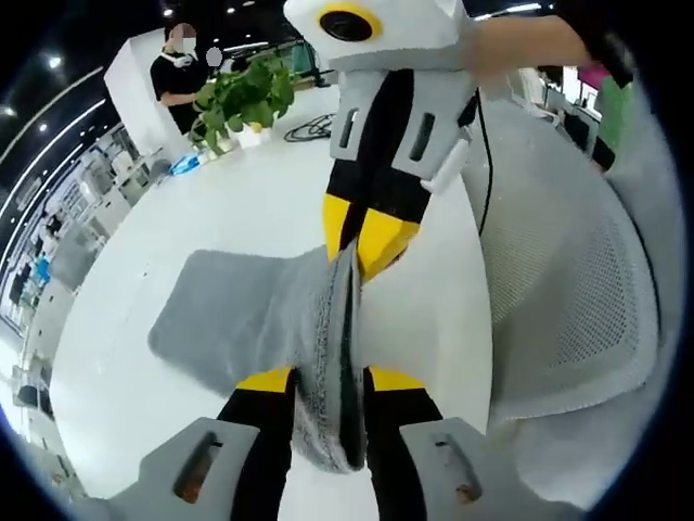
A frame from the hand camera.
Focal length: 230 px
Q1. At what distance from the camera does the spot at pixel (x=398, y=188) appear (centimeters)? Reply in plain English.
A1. The spot at pixel (x=398, y=188) sits 10.5 cm from the camera.

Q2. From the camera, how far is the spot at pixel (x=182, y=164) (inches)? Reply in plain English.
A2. The camera is separated from the spot at pixel (x=182, y=164) by 27.5 in.

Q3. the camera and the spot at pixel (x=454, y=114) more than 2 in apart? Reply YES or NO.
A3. YES

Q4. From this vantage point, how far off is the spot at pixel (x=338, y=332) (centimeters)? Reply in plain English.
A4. Seen from the camera, the spot at pixel (x=338, y=332) lies at a depth of 12.0 cm.

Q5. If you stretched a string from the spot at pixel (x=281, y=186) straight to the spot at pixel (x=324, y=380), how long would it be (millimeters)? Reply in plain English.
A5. The straight-line distance between the spot at pixel (x=281, y=186) and the spot at pixel (x=324, y=380) is 400 mm.

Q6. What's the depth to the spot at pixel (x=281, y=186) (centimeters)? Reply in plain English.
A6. The camera sees the spot at pixel (x=281, y=186) at a depth of 42.6 cm.

